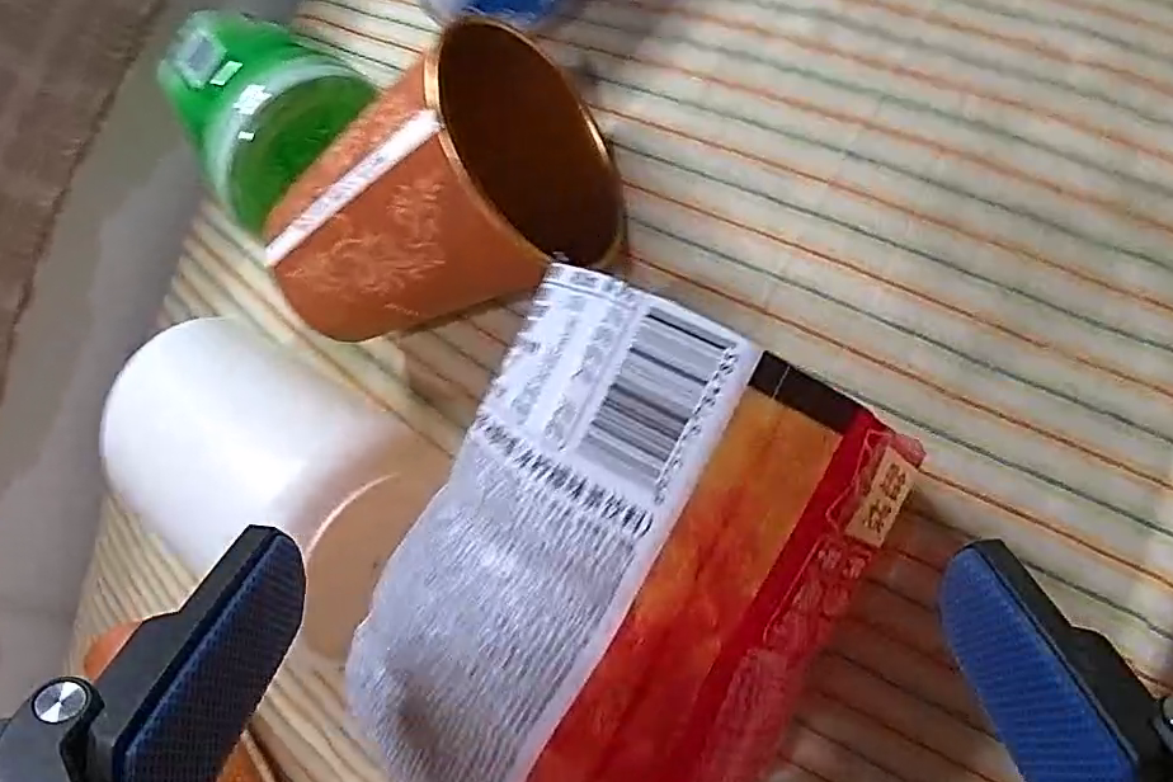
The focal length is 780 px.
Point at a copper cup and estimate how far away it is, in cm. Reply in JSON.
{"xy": [372, 225], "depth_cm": 17.9}
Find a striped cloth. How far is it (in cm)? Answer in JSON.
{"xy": [1007, 93], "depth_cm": 17.2}
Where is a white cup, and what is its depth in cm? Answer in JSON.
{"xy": [225, 437], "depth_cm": 17.6}
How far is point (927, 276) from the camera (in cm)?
17.1
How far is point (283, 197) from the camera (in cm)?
22.5
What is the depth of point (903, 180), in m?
0.18
